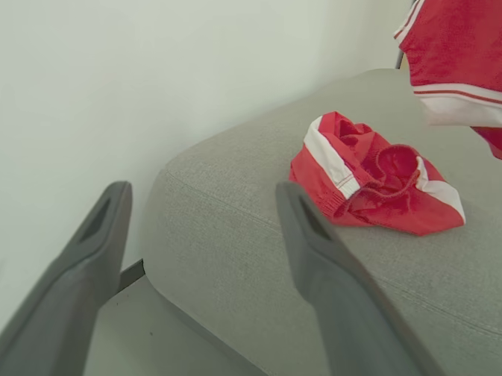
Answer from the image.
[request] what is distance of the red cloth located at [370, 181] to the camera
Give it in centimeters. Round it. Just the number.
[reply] 40
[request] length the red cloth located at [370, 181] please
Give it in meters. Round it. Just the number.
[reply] 0.19
